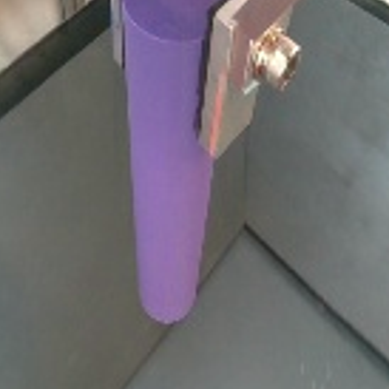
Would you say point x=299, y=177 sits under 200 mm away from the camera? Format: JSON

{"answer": false}

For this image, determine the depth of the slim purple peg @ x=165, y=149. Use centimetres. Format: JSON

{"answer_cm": 16.1}

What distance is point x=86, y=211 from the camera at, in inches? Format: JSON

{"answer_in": 14.7}

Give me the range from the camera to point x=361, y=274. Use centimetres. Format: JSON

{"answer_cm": 44.1}

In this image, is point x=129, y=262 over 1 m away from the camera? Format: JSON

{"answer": false}

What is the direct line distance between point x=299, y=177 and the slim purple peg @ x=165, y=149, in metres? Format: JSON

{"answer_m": 0.325}

